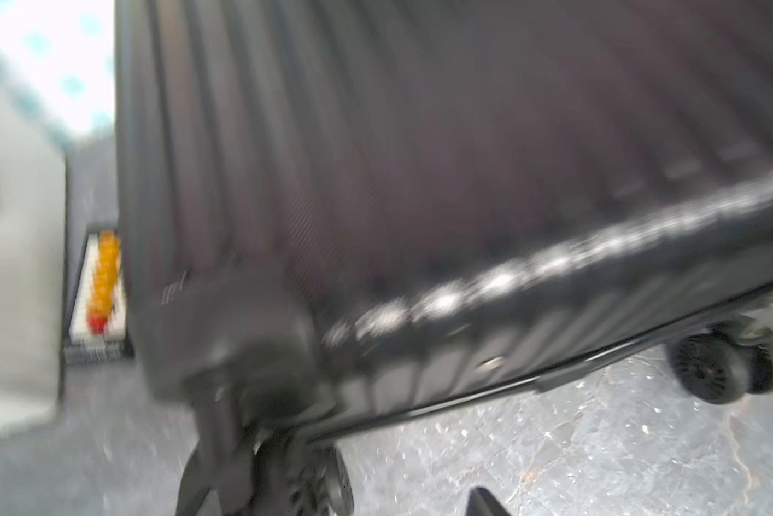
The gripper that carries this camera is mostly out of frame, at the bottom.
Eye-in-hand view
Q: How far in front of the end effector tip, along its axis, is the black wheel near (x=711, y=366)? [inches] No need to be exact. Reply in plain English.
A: Along where the gripper points, the separation between its tips and the black wheel near (x=711, y=366) is 7in.
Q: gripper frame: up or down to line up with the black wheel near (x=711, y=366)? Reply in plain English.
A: To aim directly at the black wheel near (x=711, y=366), the end effector must shift, in its own frame, down.
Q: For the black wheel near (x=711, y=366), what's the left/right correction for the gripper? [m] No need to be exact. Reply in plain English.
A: The left-right offset of the black wheel near (x=711, y=366) with respect to the end effector is 0.29m right.
